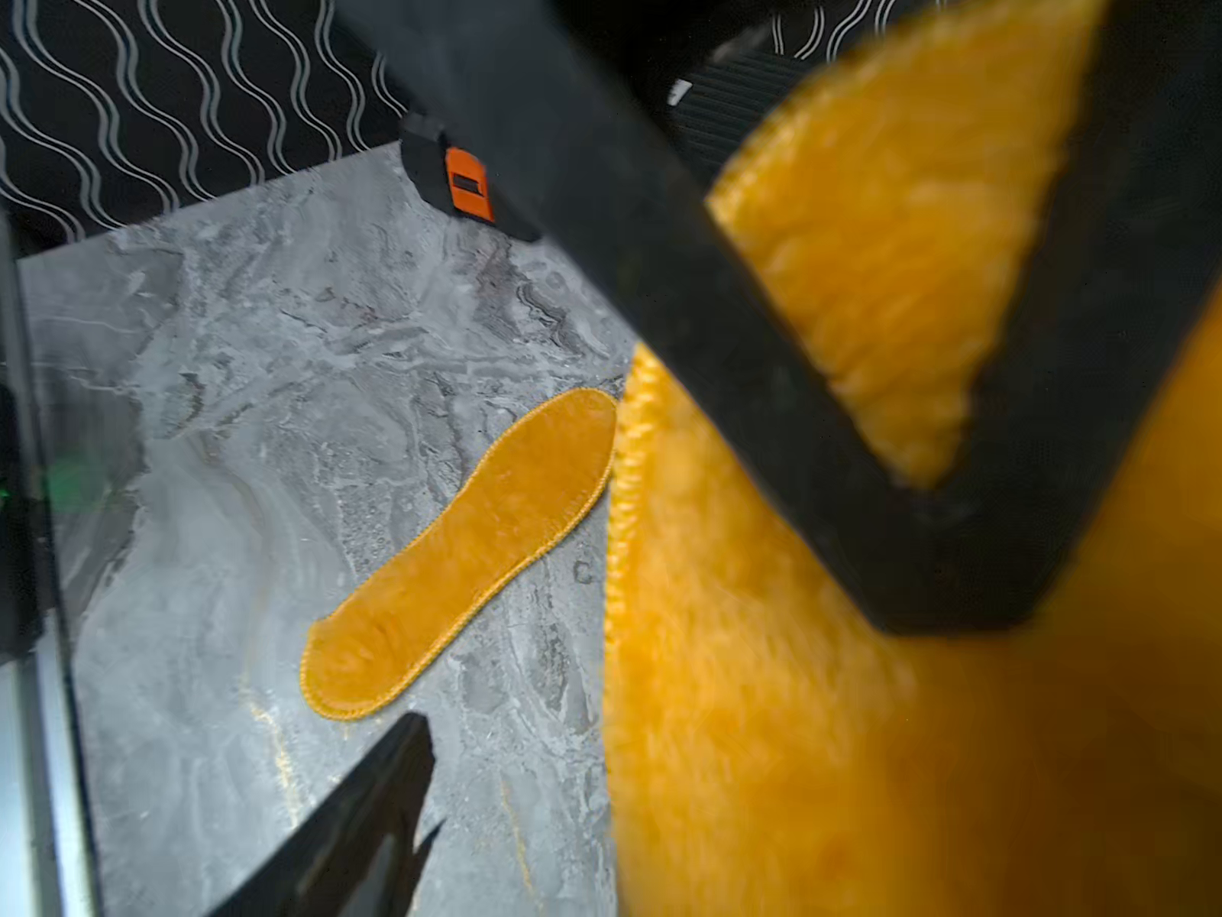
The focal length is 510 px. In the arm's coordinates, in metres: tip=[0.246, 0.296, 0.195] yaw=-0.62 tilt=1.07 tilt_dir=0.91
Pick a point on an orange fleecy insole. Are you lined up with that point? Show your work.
Orange fleecy insole: pixel (531, 488)
Where the gripper would land if it went straight down: (594, 793)
Offset right in the picture ≈ -0.044 m
Offset up in the picture ≈ 0.150 m
Picture right, in the arm's axes = (cos(yaw), sin(yaw)) = (cos(-0.62), sin(-0.62)) = (0.814, -0.581)
Picture up, in the arm's axes = (-sin(yaw), cos(yaw)) = (0.581, 0.814)
Move = offset right × picture right + offset up × picture up = -0.044 × (0.814, -0.581) + 0.150 × (0.581, 0.814) = (0.051, 0.148) m
New position = tip + move = (0.246, 0.296) + (0.051, 0.148) = (0.297, 0.444) m
Distance to move = √(0.051² + 0.148²) = 0.157 m
Lined up (within 0.02 m)? 0.157 ≥ 0.02, so no
